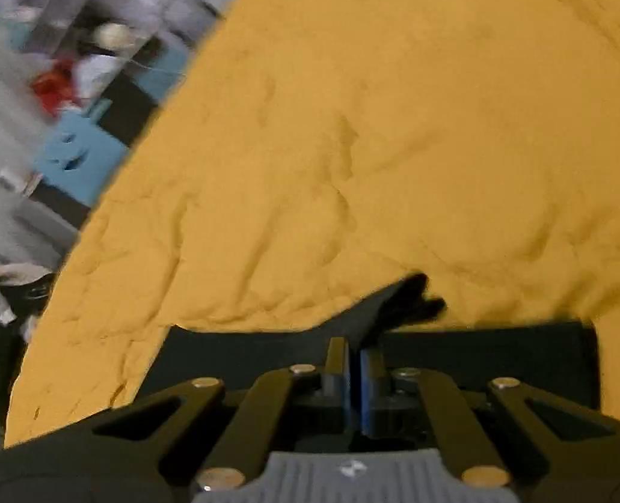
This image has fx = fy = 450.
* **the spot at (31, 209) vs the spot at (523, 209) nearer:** the spot at (523, 209)
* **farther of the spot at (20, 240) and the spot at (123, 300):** the spot at (20, 240)
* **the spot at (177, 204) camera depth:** 30.9 inches
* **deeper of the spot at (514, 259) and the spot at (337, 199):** the spot at (337, 199)
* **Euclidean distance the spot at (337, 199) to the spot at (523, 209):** 8.7 inches
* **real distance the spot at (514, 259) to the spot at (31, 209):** 101.0 inches
